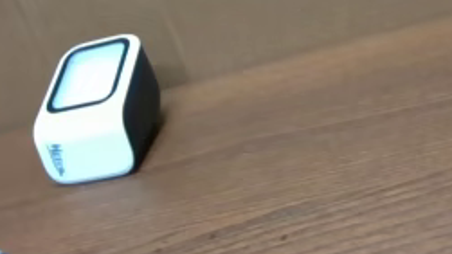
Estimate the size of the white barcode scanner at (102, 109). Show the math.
True size ≈ 11.5 cm
Opposite edges: (35, 125), (159, 96)
Apparent size = √((159 - 35)² + (125 - 96)²) = 127 px
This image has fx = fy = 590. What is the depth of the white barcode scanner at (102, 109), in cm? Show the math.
Distance from the camera = focal length · true size / apparent size = 590 · 11.5 / 127 = 53.4 cm
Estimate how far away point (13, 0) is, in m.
0.632
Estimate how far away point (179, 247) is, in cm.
40.6
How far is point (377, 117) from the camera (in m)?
0.481
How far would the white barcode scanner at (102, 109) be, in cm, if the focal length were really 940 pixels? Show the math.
Distance from the camera = focal length · true size / apparent size = 940 · 11.5 / 127 = 85.1 cm
